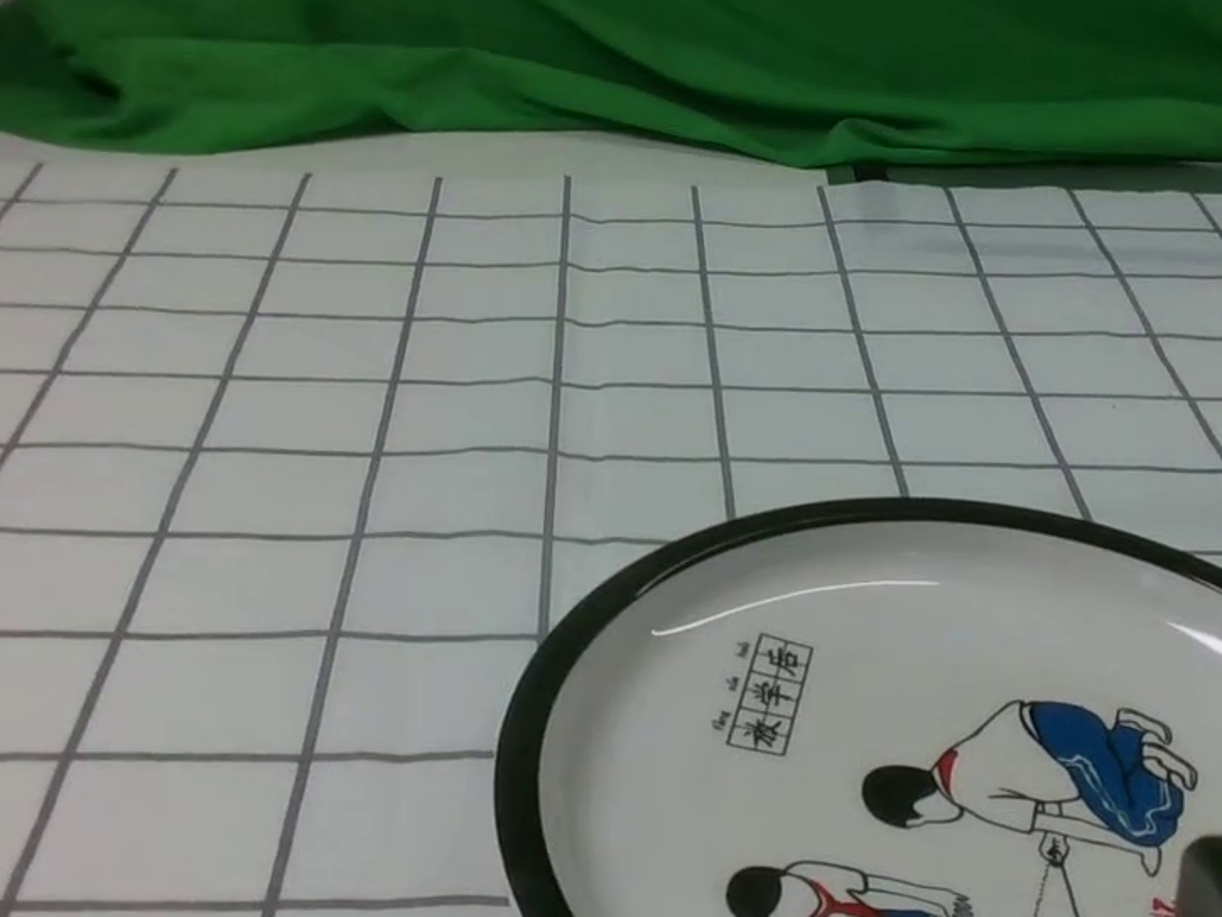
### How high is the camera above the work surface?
approx. 8.8 inches

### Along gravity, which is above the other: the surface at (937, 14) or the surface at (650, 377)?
the surface at (937, 14)

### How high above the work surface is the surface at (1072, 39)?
approx. 1.6 inches

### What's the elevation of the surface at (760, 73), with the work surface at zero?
approx. 1.0 inches

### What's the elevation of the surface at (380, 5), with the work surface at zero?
approx. 1.5 inches

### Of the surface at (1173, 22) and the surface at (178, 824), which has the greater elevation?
the surface at (1173, 22)

